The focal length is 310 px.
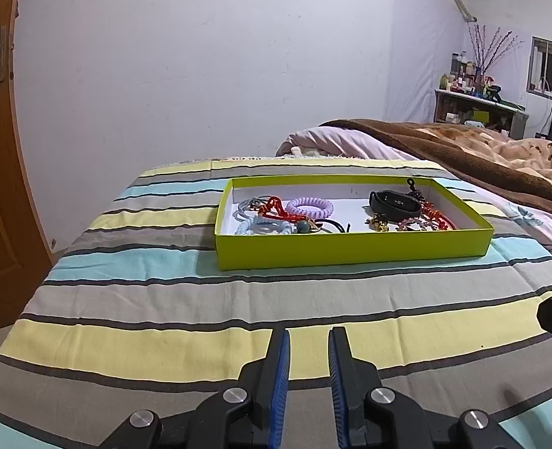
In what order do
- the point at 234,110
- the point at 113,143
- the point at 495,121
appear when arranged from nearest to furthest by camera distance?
the point at 113,143 < the point at 234,110 < the point at 495,121

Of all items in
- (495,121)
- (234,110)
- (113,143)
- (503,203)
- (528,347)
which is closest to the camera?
(528,347)

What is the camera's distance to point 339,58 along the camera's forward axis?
1561mm

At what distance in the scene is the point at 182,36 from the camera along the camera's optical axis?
111.2 centimetres

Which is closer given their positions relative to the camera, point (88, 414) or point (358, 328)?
point (88, 414)

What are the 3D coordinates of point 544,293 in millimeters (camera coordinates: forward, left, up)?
(210, -263, -61)

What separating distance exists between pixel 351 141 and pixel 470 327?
0.647 m

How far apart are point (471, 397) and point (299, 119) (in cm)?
161.3

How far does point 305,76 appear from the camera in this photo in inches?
59.41

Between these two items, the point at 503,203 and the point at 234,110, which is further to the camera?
the point at 234,110

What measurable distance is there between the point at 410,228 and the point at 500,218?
171 millimetres

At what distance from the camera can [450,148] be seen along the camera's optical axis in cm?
73.2

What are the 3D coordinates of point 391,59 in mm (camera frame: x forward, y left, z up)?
(1762, -739, 1147)

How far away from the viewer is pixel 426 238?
0.851 feet

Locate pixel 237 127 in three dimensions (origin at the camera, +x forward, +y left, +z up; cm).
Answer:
(143.7, 19.4, 47.4)

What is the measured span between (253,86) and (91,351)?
142.7 cm

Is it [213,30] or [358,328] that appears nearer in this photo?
[358,328]

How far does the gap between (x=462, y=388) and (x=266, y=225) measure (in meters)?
0.246

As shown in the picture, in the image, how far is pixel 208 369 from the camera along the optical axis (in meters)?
0.173

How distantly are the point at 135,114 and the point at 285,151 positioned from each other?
2.372 ft

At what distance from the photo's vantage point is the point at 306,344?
0.191 meters

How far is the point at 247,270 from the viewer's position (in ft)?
0.868

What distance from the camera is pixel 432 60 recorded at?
6.490 ft
